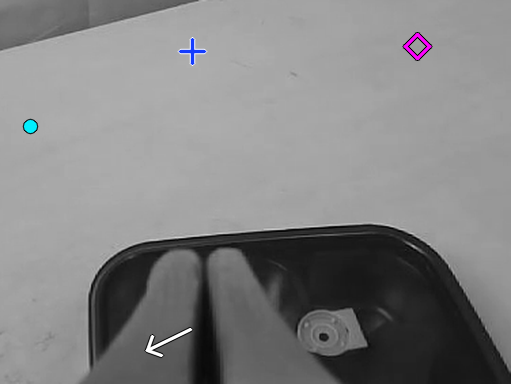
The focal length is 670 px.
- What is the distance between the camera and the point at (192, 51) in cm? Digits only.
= 71.5
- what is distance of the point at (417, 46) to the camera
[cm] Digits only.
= 77.5
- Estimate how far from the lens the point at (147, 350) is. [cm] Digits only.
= 8.5
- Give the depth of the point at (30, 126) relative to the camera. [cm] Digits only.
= 59.1
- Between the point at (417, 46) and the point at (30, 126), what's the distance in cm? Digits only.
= 44.4
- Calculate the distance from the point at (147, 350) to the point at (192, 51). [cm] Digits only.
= 65.6
